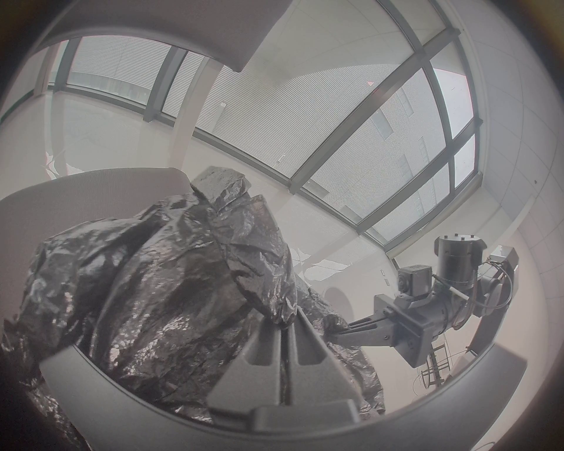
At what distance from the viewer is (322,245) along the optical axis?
4.145ft

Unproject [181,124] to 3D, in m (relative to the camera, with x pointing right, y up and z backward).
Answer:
(-0.147, 0.149, -0.167)

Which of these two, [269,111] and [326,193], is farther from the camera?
[326,193]

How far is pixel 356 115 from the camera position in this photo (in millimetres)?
1025

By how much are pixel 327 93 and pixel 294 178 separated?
0.829 metres

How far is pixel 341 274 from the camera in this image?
1194 mm

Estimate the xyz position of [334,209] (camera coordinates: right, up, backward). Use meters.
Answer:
(0.664, 0.229, -1.880)

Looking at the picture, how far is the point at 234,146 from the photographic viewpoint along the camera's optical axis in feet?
3.923

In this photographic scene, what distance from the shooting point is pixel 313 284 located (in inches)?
35.86

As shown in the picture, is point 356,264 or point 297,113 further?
point 356,264

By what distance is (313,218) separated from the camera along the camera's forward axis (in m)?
1.470

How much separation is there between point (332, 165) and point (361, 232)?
1.277 m

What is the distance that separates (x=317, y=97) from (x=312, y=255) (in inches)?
49.50

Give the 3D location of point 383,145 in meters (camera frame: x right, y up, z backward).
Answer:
(1.059, 0.852, -1.286)

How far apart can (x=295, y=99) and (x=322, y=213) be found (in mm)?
1178

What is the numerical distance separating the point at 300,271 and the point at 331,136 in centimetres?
117.0

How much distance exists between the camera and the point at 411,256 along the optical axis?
2.594m

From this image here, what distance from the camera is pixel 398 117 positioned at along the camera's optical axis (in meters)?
1.053

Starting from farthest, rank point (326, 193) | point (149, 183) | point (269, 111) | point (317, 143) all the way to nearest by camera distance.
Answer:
1. point (326, 193)
2. point (317, 143)
3. point (269, 111)
4. point (149, 183)

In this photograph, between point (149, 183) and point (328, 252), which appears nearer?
point (149, 183)

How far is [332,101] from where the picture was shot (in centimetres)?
99.1

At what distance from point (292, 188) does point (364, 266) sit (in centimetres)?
122.4

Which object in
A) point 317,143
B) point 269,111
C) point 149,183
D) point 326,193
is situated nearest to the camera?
point 149,183
